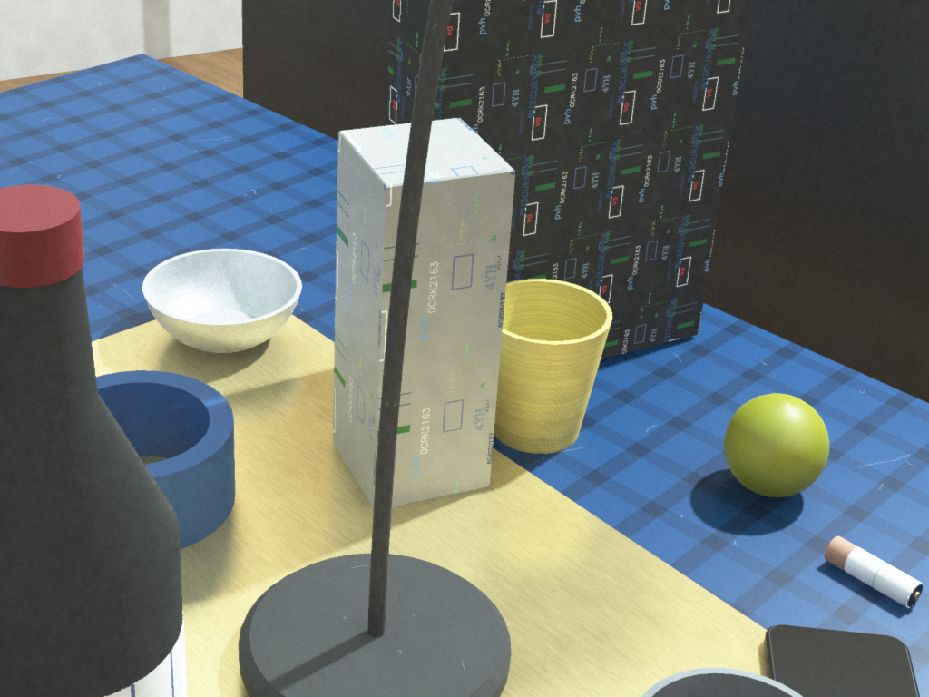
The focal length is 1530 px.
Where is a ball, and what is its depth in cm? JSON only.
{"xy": [777, 445], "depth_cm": 81.2}
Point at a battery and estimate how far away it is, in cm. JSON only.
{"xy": [874, 572], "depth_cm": 77.7}
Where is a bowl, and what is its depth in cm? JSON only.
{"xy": [222, 298], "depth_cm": 97.8}
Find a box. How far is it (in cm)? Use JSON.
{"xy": [437, 311], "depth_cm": 76.2}
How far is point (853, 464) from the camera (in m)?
0.879
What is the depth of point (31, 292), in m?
0.423
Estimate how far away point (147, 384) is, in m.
0.817
